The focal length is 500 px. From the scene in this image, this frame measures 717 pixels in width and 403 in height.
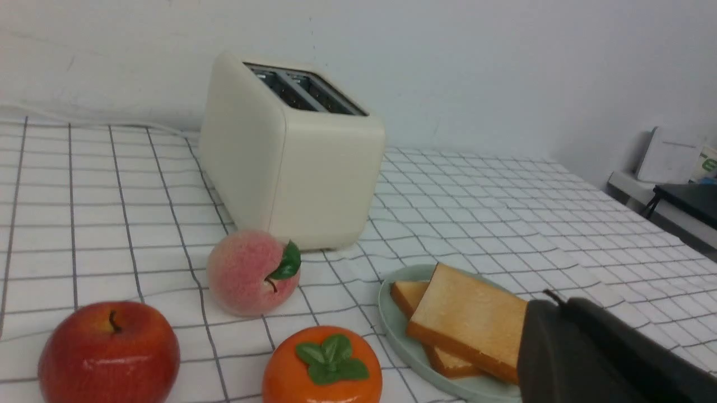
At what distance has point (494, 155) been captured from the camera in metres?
1.089

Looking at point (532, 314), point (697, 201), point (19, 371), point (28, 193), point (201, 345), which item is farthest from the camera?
point (697, 201)

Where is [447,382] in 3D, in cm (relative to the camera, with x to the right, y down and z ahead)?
(7.0, 14.3, 41.5)

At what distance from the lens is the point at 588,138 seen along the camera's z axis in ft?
3.783

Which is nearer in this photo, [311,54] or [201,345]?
[201,345]

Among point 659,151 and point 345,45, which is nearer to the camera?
point 345,45

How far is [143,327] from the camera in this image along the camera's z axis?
0.315m

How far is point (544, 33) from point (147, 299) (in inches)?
32.79

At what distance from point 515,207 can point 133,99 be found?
615 millimetres

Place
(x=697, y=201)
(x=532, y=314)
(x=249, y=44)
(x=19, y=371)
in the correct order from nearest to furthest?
(x=532, y=314)
(x=19, y=371)
(x=249, y=44)
(x=697, y=201)

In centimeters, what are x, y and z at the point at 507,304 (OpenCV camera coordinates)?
(14.6, 9.7, 50.8)

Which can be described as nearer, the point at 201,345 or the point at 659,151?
the point at 201,345

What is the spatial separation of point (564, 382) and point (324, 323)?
1.290ft

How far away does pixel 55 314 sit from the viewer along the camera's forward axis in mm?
396

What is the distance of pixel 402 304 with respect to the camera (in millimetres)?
501

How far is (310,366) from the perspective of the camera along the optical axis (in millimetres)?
341

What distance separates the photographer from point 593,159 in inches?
47.34

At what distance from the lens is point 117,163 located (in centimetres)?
62.5

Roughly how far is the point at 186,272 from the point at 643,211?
3.598ft

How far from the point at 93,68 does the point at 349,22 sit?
0.367 metres

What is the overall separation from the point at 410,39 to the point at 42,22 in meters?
0.522

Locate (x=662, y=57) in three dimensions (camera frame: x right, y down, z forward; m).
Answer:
(0.653, -0.327, 1.103)

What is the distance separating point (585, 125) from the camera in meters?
1.121
